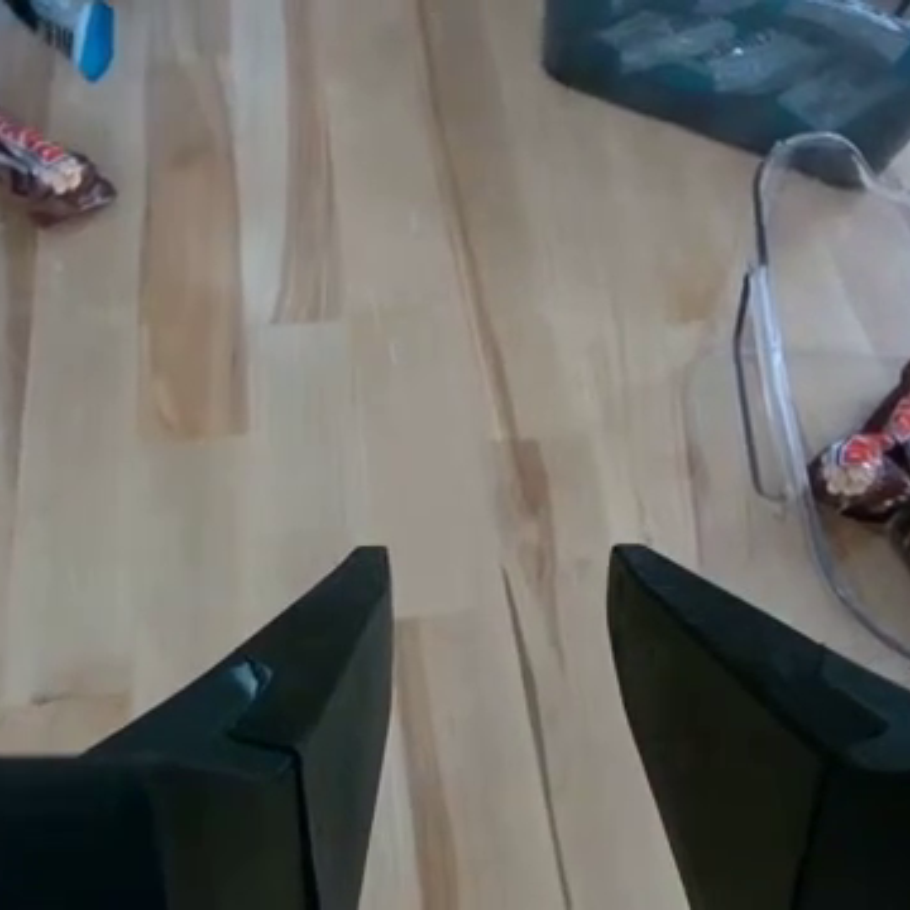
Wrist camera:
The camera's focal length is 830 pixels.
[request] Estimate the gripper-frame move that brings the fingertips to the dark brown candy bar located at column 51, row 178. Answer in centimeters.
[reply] Left: 17.8cm / up: 4.2cm / forward: 27.0cm.
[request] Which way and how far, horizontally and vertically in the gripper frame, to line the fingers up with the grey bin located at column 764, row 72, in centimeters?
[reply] Right: 13.6cm / up: 8.6cm.
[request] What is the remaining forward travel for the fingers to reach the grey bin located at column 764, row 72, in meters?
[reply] 0.317m.
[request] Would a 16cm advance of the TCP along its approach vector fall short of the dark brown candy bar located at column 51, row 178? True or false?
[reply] True.
